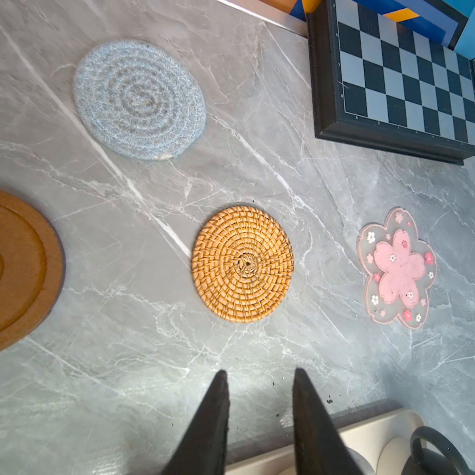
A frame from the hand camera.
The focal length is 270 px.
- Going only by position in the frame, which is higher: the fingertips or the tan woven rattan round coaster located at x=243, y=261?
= the tan woven rattan round coaster located at x=243, y=261
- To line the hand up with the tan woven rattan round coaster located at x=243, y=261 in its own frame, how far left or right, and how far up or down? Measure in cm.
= 1.5 left; 5.5 down
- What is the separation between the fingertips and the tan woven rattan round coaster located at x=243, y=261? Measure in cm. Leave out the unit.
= 17.3
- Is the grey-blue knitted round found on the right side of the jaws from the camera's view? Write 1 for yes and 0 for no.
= 0
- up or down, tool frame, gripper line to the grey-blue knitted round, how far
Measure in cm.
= 8.4 up
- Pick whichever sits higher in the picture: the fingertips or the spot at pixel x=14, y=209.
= the spot at pixel x=14, y=209
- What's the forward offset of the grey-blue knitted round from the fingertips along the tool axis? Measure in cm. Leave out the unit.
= 20.3
